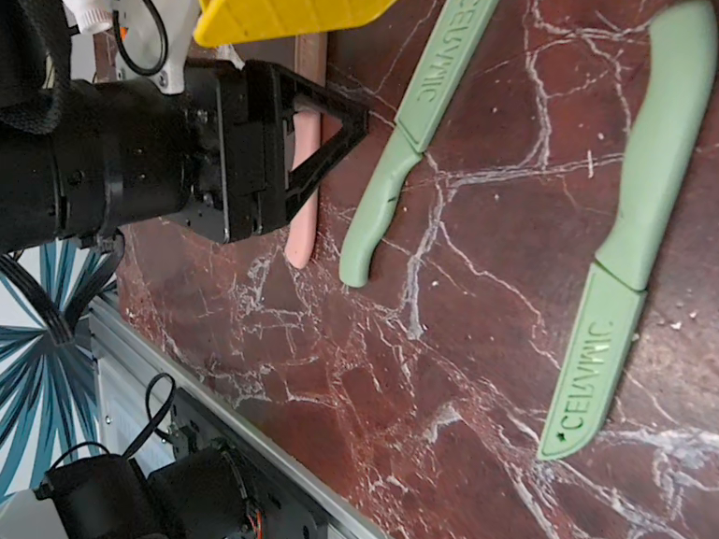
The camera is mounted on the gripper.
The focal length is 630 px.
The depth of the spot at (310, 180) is 0.289 metres.
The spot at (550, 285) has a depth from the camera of 0.269 metres.
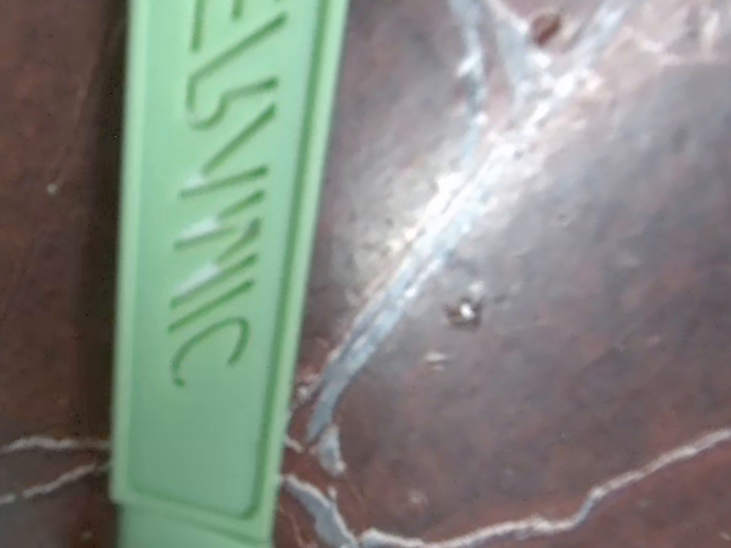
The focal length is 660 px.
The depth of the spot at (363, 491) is 0.089 metres.
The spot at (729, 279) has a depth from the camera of 0.090 metres.
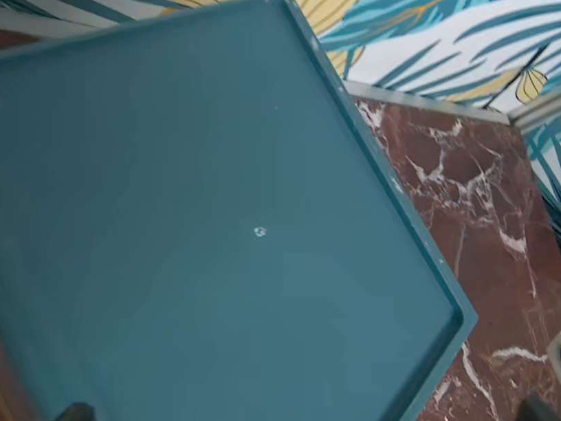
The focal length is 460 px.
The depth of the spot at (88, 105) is 0.173 metres.
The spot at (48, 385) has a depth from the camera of 0.144 metres.
